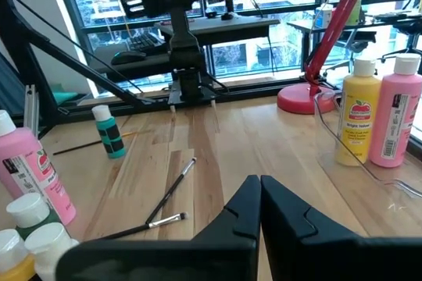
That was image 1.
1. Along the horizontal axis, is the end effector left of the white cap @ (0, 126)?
no
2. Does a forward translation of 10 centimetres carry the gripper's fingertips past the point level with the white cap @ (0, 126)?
no
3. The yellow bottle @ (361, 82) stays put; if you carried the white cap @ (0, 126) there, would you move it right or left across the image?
right
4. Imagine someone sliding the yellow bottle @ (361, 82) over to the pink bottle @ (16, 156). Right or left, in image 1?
left
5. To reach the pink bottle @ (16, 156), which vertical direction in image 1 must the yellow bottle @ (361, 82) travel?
down
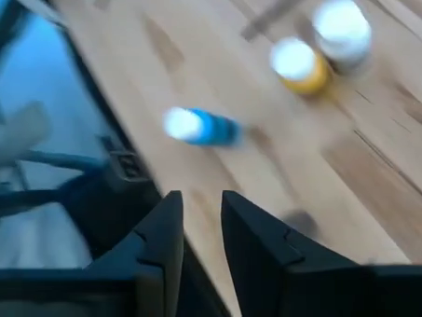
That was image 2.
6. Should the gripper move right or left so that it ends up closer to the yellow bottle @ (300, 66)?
right
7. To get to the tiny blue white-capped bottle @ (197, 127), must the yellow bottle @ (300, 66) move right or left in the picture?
left
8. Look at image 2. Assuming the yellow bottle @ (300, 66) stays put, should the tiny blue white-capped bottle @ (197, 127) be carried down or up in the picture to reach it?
up
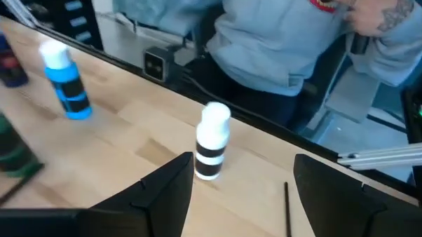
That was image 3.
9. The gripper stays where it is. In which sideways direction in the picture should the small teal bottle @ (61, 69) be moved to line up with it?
right
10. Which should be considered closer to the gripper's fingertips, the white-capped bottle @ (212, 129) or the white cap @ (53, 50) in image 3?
white-capped bottle
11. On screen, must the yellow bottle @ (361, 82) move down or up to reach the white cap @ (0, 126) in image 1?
down
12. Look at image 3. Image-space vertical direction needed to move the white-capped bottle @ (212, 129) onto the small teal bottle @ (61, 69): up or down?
up
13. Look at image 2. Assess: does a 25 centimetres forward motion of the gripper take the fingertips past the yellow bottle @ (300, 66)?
yes
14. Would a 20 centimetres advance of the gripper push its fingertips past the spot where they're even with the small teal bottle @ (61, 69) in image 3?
yes
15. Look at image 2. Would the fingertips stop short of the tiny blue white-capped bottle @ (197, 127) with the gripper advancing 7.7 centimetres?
yes
